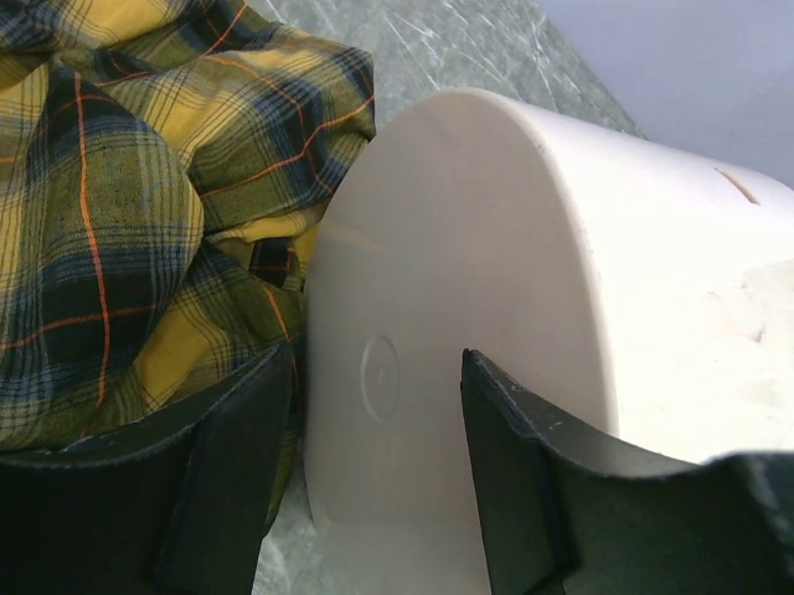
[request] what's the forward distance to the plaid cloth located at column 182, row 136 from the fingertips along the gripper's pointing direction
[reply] 131 mm
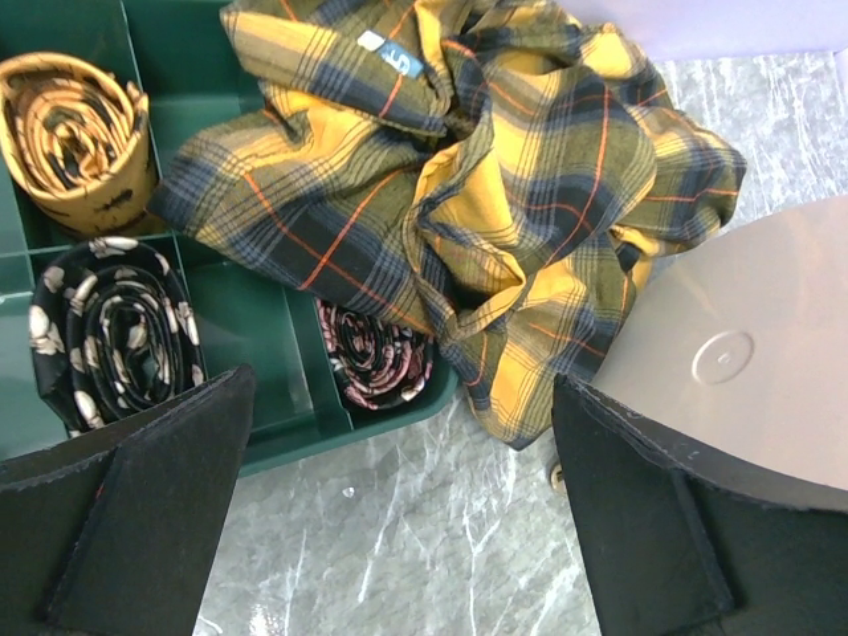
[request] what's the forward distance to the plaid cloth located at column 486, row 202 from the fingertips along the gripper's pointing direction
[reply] 124 mm
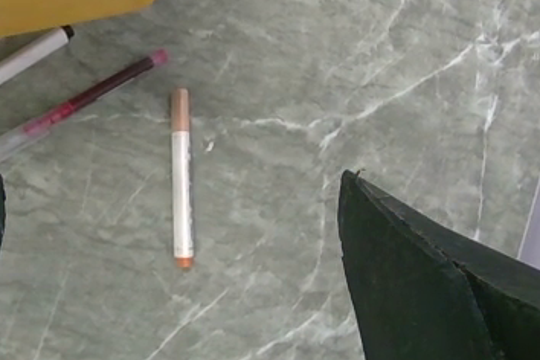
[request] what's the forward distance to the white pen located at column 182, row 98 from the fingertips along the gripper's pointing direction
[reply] 201 mm
